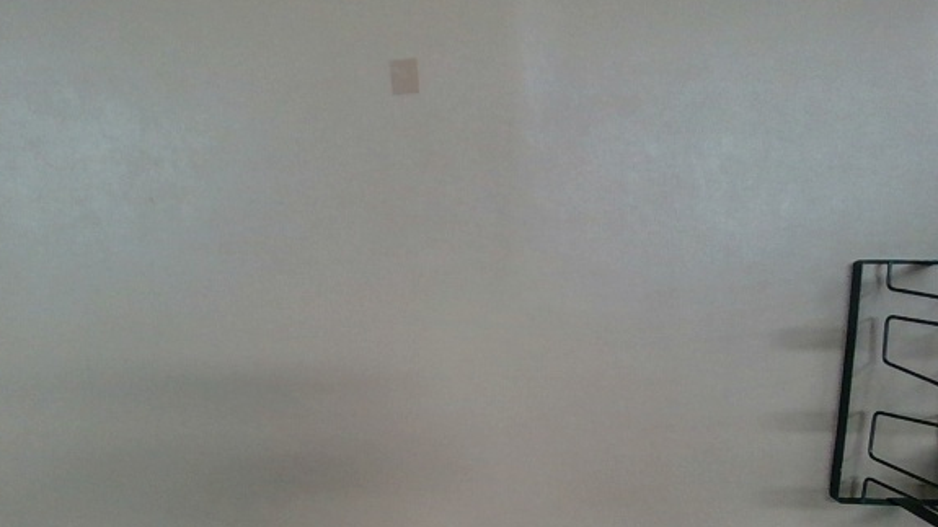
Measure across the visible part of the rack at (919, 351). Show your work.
Actual size ≈ 23.1 cm
Edge pixels: (911, 260), (911, 511)
Size in the image = 511 - 260 = 251 px
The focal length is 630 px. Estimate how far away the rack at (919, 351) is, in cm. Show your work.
Depth = focal length · actual size / size in the image = 630 · 23.1 / 251 = 58.0 cm
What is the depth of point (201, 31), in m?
0.550
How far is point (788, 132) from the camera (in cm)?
55.5
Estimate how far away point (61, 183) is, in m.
0.568
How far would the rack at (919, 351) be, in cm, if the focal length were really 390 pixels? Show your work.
Depth = focal length · actual size / size in the image = 390 · 23.1 / 251 = 35.9 cm
